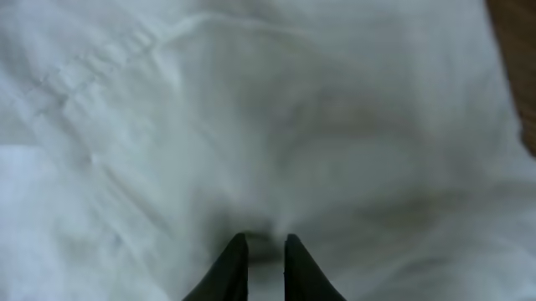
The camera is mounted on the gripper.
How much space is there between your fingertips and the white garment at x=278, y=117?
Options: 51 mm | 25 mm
51 mm
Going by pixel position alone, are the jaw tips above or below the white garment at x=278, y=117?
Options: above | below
below
